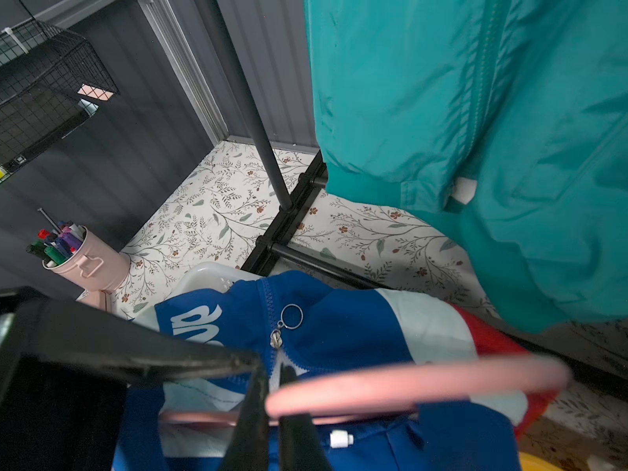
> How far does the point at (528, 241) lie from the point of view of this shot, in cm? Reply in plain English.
Depth: 21.1 centimetres.
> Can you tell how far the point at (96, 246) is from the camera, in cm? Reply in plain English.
46.0 centimetres.
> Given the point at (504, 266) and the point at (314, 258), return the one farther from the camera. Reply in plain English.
Probably the point at (314, 258).
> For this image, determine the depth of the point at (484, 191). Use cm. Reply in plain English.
Around 21.7 centimetres.
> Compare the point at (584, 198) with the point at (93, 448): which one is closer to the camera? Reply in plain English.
The point at (93, 448) is in front.
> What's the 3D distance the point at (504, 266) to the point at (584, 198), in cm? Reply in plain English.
It comes to 6.8 centimetres.
